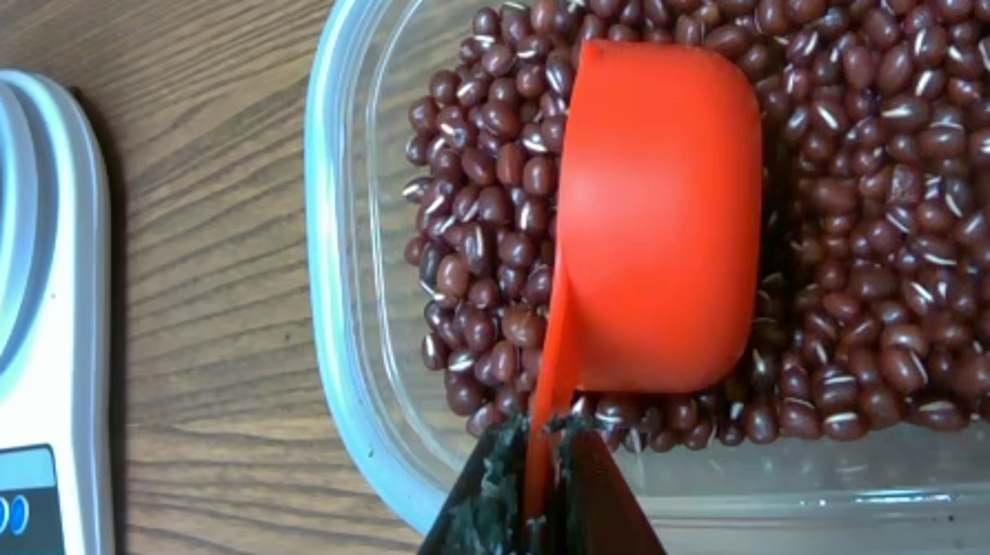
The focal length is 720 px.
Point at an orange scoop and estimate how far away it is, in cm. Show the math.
Position in the image: (662, 160)
Edge pixels: (554, 275), (752, 299)
Size in pixels = √((752 − 554)² + (299 − 275)²) = 199 px
Actual size ≈ 3.1 cm
Distance from the camera = focal length × actual size ÷ size in pixels = 720 × 3.1 ÷ 199 = 11.2 cm
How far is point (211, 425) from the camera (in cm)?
24.8
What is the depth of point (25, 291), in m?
0.263
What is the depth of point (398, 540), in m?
0.204
